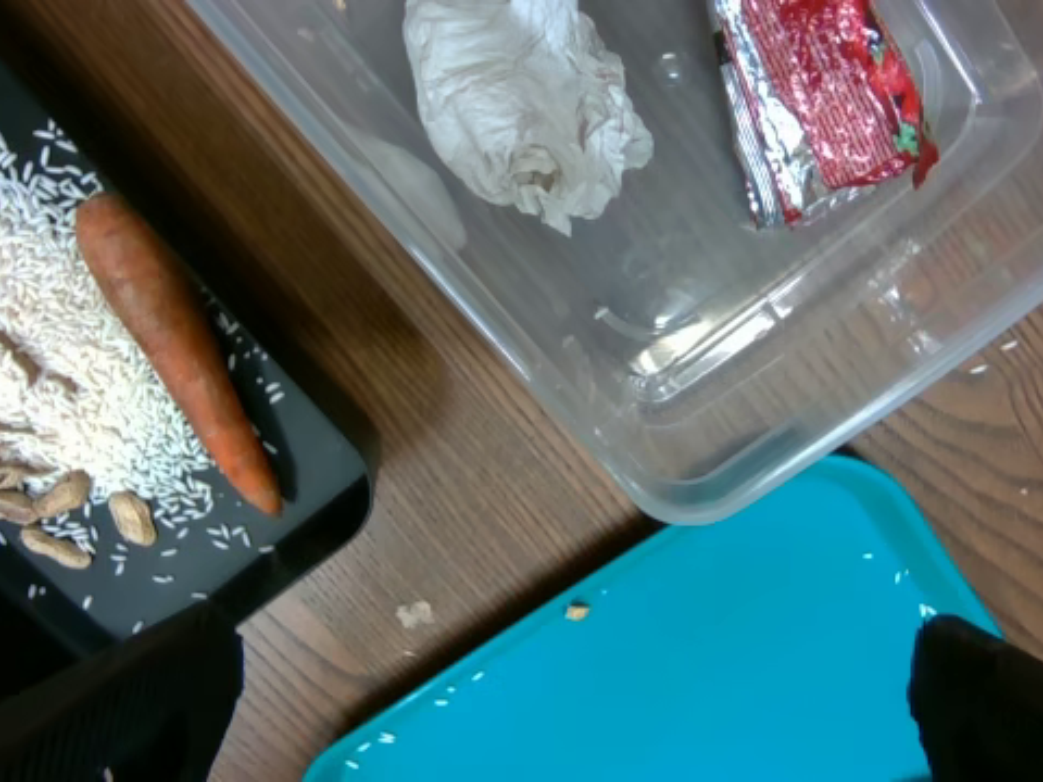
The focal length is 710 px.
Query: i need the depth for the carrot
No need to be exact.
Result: 0.23 m.
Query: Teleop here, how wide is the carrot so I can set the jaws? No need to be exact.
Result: 0.02 m.
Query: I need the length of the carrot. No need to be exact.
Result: 0.13 m.
